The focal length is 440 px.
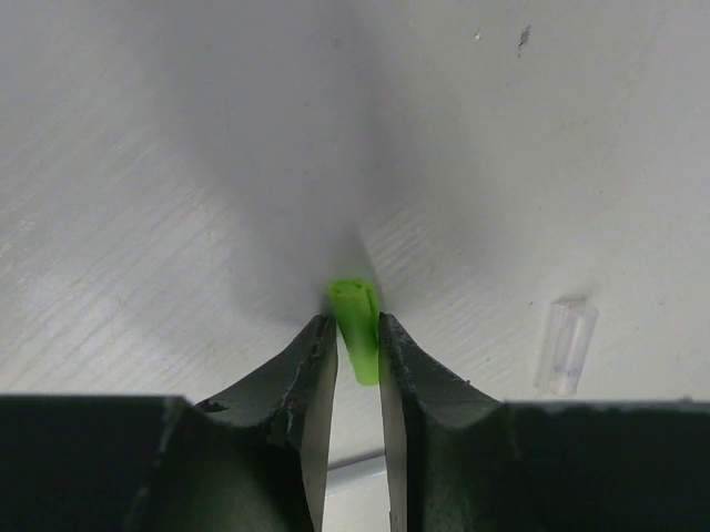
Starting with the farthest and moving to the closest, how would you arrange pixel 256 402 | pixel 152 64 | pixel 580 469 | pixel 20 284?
pixel 20 284 > pixel 152 64 > pixel 256 402 > pixel 580 469

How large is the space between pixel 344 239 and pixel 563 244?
0.252 ft

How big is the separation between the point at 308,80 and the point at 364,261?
0.186 ft

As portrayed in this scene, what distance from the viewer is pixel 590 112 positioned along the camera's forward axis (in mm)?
129

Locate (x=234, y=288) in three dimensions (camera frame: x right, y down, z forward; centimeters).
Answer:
(-3.9, 0.6, 14.0)

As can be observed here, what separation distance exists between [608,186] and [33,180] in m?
0.172

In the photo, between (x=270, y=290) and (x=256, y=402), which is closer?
(x=256, y=402)

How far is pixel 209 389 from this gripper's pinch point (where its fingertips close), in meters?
0.060

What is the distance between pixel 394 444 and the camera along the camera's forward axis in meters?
0.086

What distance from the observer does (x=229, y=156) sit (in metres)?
0.120

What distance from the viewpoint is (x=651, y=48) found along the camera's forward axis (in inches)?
4.84

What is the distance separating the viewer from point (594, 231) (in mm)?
150

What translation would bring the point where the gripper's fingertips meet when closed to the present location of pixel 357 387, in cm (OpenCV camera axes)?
(0.1, 2.7, 1.9)

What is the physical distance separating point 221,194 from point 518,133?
8.9 cm

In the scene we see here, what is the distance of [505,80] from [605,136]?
0.040 m

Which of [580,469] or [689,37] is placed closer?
[580,469]

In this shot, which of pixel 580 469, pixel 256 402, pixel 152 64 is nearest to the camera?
pixel 580 469

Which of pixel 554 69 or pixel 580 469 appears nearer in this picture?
pixel 580 469

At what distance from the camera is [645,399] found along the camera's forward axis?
7.87 inches

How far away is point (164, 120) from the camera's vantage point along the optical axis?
0.370 feet

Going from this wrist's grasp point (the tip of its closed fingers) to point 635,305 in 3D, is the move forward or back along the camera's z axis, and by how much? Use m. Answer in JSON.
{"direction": "forward", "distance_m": 0.021}

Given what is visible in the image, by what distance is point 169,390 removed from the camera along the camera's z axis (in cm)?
15.5

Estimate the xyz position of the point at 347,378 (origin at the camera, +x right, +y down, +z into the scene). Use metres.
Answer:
(-0.003, 0.041, 0.165)

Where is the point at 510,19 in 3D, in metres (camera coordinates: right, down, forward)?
(0.041, -0.066, 0.114)

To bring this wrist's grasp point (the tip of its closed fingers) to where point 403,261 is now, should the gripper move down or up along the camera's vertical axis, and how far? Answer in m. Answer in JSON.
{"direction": "up", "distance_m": 0.021}

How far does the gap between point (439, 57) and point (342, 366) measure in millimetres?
107

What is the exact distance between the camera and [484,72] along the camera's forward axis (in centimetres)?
11.9
